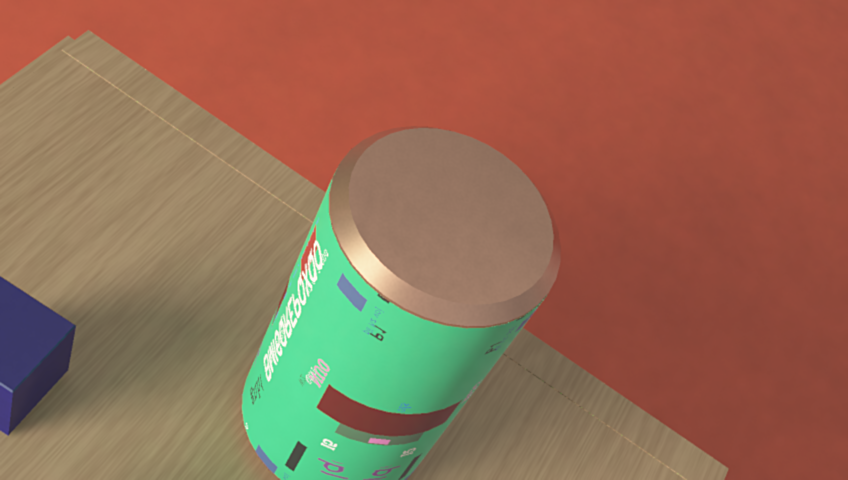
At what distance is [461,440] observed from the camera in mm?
409

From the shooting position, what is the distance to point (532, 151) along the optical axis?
0.881 meters

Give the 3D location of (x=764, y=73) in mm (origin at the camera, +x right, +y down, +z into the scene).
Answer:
(309, -151, 1039)

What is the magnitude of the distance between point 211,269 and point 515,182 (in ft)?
0.473

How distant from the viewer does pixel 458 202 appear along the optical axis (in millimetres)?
307

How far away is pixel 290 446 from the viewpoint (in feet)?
1.168

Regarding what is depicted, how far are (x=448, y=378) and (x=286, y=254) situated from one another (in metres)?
0.136

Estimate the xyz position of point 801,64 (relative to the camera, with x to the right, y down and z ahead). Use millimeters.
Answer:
(352, -164, 1066)

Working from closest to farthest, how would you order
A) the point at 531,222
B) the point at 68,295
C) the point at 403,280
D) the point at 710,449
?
the point at 403,280
the point at 531,222
the point at 68,295
the point at 710,449

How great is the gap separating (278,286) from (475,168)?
0.427 feet

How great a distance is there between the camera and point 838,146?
39.83 inches

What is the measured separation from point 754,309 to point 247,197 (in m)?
0.530

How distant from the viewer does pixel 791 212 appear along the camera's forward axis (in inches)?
36.97

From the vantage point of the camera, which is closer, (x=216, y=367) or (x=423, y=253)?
(x=423, y=253)

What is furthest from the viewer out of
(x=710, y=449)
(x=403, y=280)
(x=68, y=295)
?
(x=710, y=449)

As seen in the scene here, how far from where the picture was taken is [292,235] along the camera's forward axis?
437 mm

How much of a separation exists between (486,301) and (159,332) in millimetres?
150

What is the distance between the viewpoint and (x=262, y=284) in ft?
1.376

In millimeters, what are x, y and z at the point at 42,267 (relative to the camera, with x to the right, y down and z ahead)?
(-131, 9, 394)

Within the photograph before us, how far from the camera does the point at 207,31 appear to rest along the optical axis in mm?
842

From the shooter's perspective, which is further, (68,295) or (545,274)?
(68,295)

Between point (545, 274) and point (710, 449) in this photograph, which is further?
point (710, 449)

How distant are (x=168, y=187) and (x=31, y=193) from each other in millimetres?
49
